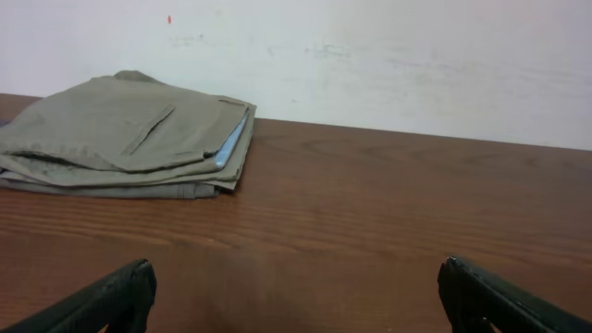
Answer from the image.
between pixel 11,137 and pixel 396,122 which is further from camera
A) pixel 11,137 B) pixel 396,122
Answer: B
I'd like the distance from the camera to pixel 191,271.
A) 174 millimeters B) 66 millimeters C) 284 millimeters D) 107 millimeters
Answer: C
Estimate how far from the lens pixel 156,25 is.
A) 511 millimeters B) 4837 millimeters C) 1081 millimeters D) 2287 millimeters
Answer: A
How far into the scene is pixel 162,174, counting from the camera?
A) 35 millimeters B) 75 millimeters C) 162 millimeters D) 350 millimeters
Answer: D
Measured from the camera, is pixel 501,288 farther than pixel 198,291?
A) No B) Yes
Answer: A
